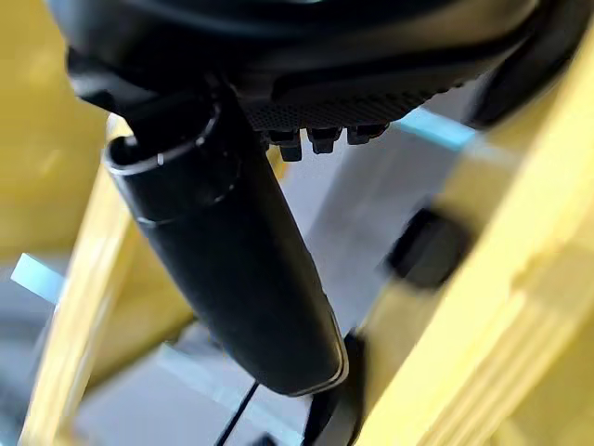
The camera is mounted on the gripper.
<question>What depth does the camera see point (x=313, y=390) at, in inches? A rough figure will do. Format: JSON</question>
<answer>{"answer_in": 4}</answer>
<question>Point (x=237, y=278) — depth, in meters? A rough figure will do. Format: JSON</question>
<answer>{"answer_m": 0.06}</answer>
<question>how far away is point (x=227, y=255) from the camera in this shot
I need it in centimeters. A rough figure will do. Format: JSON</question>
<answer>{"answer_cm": 6}</answer>
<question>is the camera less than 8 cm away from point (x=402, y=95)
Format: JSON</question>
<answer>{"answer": true}</answer>
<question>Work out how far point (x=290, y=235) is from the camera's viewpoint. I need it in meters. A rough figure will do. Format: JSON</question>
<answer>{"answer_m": 0.07}</answer>
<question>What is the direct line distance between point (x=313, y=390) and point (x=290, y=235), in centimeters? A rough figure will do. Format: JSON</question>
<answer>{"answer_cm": 6}</answer>
